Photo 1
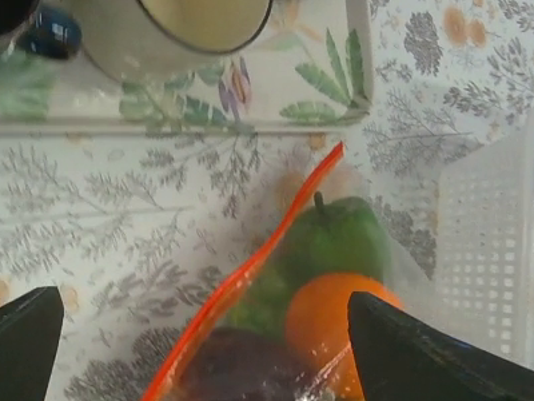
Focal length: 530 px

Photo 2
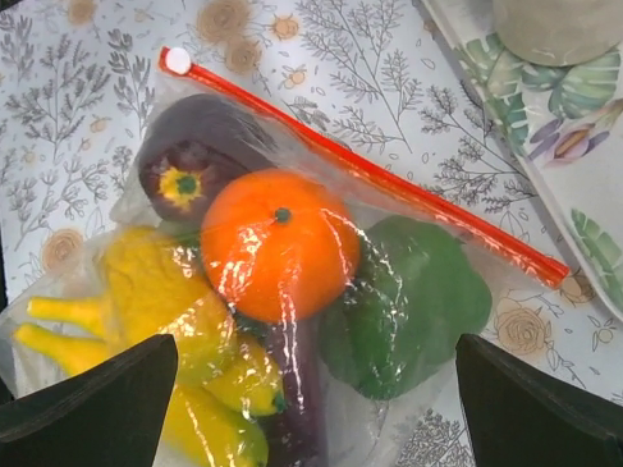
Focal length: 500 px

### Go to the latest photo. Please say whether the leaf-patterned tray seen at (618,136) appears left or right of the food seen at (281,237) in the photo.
right

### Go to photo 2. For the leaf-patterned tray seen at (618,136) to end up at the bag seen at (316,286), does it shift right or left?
left

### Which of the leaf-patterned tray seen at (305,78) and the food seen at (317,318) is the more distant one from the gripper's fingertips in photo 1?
the leaf-patterned tray

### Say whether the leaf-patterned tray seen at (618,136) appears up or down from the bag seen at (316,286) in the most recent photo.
up

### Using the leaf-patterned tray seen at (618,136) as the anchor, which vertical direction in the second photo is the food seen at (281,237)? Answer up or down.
down

